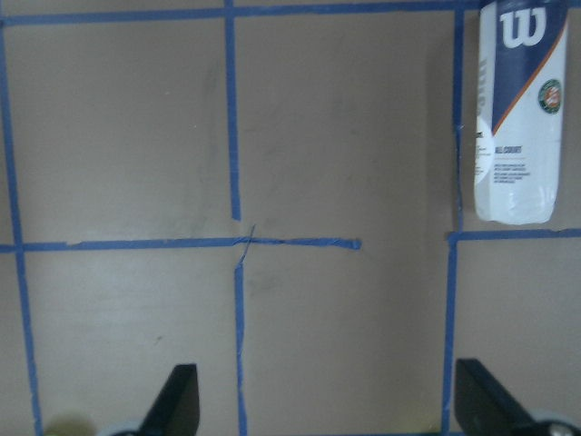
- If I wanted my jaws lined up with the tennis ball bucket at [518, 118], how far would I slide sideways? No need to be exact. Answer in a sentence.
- The lateral move that lines the hand up with the tennis ball bucket is 194 millimeters right.
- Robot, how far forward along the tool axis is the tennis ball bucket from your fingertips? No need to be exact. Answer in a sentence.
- In the gripper's forward direction, the gap from the tips to the tennis ball bucket measures 242 millimeters.
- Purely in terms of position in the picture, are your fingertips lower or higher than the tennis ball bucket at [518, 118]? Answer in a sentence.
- In the picture, the fingertips appear lower than the tennis ball bucket at [518, 118].
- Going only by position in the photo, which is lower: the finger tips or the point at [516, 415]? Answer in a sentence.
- In the photo, the point at [516, 415] appears lower than the finger tips.
